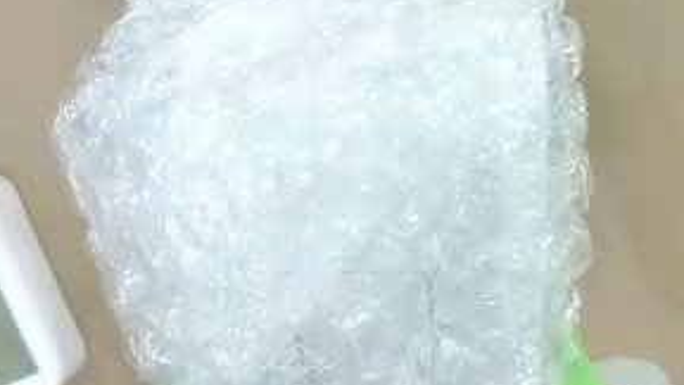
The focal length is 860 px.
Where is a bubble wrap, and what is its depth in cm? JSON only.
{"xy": [321, 131], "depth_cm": 9.6}
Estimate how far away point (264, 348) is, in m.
0.100
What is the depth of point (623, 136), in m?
0.498
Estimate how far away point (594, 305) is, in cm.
49.3
